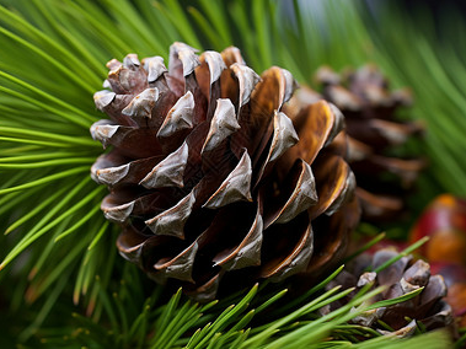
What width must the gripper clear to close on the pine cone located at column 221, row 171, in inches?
~2.3 in.
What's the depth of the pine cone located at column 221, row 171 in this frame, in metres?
~0.217 m.
